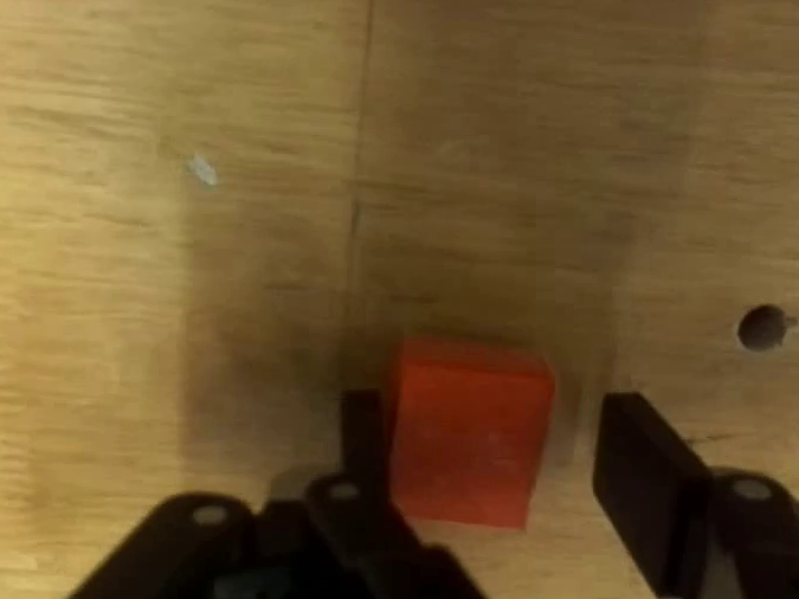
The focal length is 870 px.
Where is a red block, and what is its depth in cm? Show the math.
Position in the image: (470, 391)
Edges: (393, 423), (543, 444)
Size in pixels = √((543 - 393)² + (444 - 423)²) = 151 px
True size ≈ 2.6 cm
Depth = focal length × true size / size in pixels = 870 × 2.6 / 151 = 15.0 cm
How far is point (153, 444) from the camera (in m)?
0.18
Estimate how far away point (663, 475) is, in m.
0.14
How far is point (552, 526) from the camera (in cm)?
18.5
